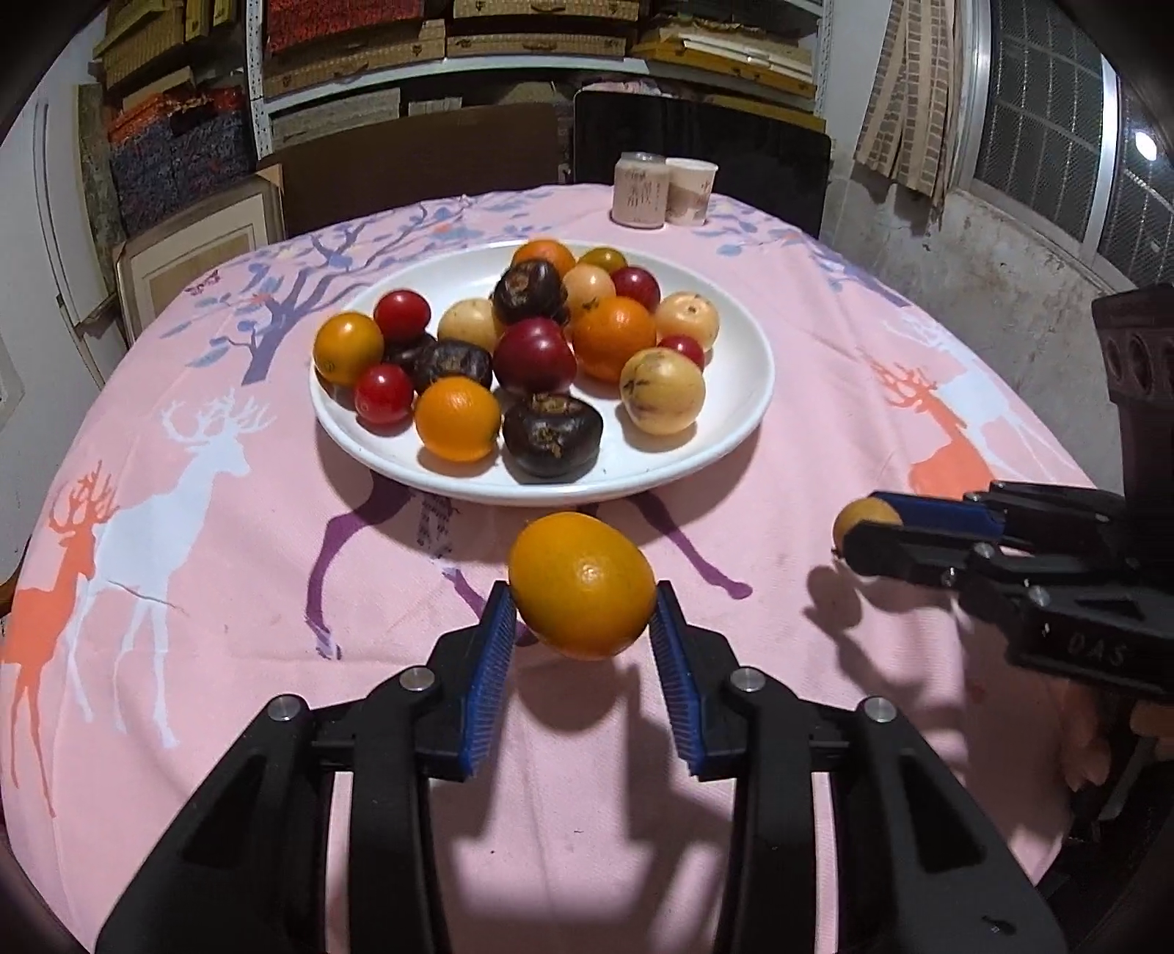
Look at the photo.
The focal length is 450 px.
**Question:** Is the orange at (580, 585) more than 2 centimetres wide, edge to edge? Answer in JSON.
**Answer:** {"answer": true}

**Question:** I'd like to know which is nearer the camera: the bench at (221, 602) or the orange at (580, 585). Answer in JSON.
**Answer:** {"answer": "orange"}

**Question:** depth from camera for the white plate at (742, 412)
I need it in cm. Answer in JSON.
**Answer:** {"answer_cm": 20.1}

